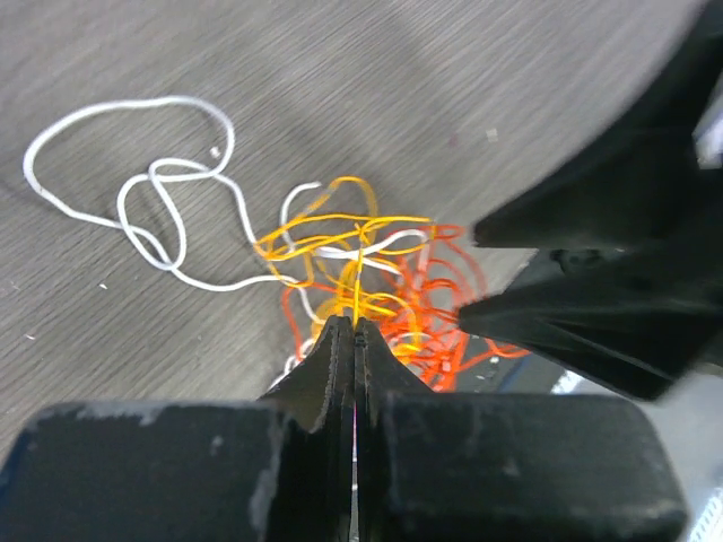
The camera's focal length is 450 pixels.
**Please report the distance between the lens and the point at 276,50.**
approximately 223 millimetres

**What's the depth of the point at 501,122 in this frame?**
approximately 305 millimetres

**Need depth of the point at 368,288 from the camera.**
approximately 266 millimetres

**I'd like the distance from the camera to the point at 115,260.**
approximately 199 millimetres

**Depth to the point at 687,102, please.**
approximately 140 millimetres

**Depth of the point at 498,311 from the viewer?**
approximately 170 millimetres

